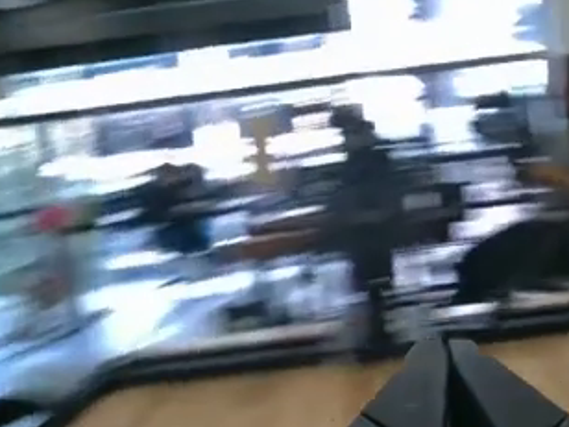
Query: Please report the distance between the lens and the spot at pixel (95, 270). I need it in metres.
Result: 4.06 meters
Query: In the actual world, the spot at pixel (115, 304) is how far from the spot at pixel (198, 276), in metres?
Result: 0.57 meters
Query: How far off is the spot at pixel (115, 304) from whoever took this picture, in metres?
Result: 3.97 meters
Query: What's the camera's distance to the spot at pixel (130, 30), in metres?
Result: 4.12 meters
